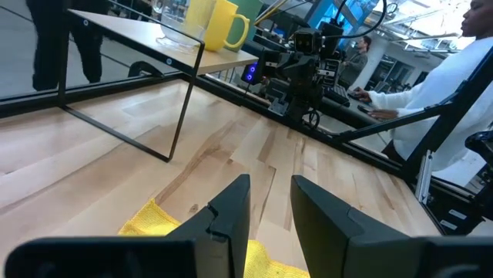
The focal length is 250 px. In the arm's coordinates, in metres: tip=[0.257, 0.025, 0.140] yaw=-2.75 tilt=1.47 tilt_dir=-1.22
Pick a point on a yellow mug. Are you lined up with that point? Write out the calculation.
Yellow mug: at (225, 15)
Spot straight below the gripper: below the image
Gap right in the image ≈ -0.072 m
Gap up in the image ≈ 0.400 m
Image right, in the arm's axes = (cos(yaw), sin(yaw)) = (cos(-2.75), sin(-2.75)) = (-0.924, -0.382)
Image up, in the arm's axes = (-sin(yaw), cos(yaw)) = (0.382, -0.924)
Move = gap right · image right + gap up · image up = -0.072 · (-0.924, -0.382) + 0.400 · (0.382, -0.924) = (0.219, -0.342) m
New position = tip + move = (0.257, 0.025) + (0.219, -0.342) = (0.476, -0.317) m
Length of the move = √(0.219² + (-0.342)²) = 0.406 m
Lined up (within 0.02 m)? 0.406 ≥ 0.02, so no
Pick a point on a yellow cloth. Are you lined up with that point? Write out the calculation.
Yellow cloth: at (151, 223)
Spot straight below the gripper: below the image
Gap right in the image ≈ -0.057 m
Gap up in the image ≈ 0.093 m
Image right, in the arm's axes = (cos(yaw), sin(yaw)) = (cos(-2.75), sin(-2.75)) = (-0.924, -0.382)
Image up, in the arm's axes = (-sin(yaw), cos(yaw)) = (0.382, -0.924)
Move = gap right · image right + gap up · image up = -0.057 · (-0.924, -0.382) + 0.093 · (0.382, -0.924) = (0.088, -0.064) m
New position = tip + move = (0.257, 0.025) + (0.088, -0.064) = (0.345, -0.039) m
Length of the move = √(0.088² + (-0.064)²) = 0.109 m
Lined up (within 0.02 m)? 0.109 ≥ 0.02, so no
